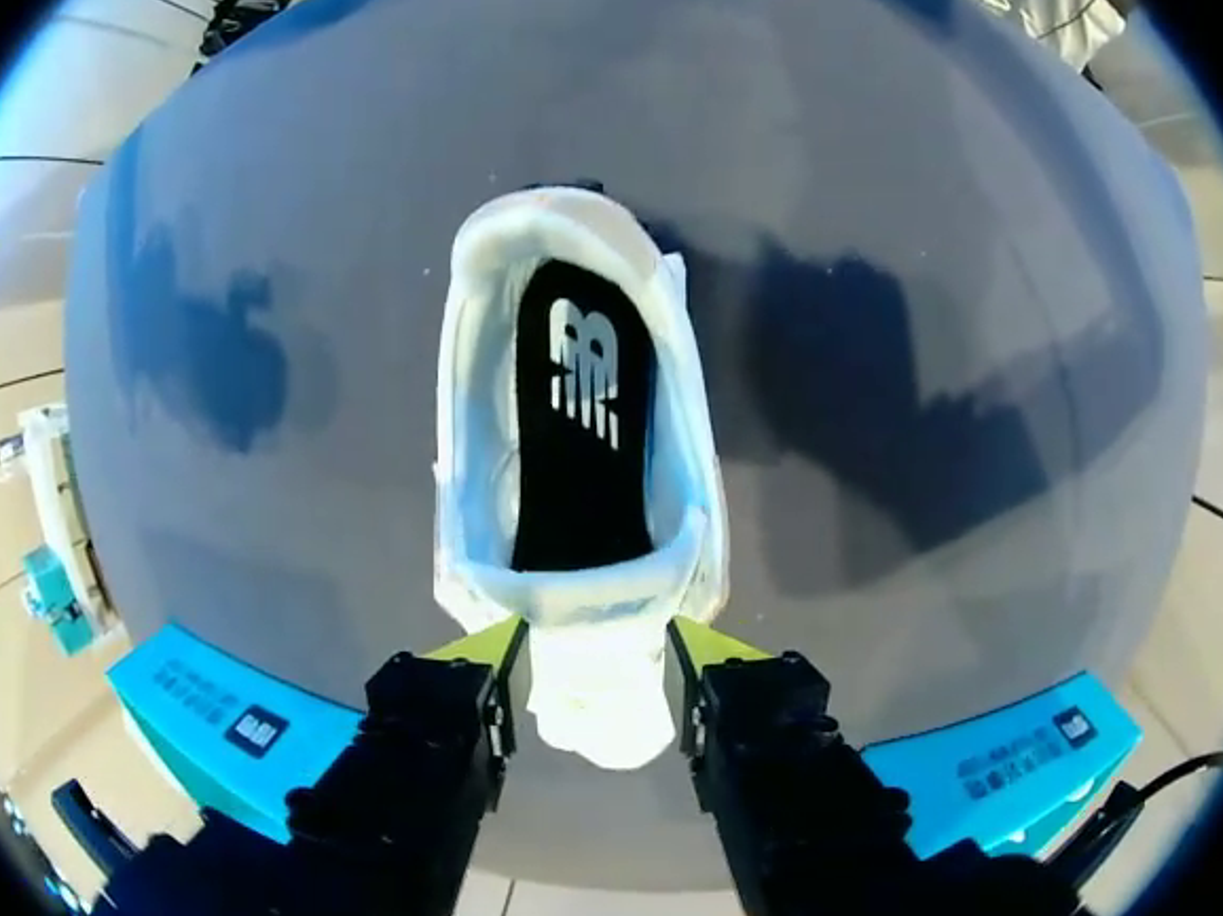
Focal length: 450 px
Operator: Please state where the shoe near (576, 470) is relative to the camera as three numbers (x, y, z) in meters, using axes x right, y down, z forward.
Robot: [-0.010, 0.010, 0.190]
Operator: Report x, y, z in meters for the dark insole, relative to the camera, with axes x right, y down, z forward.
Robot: [-0.007, -0.040, 0.174]
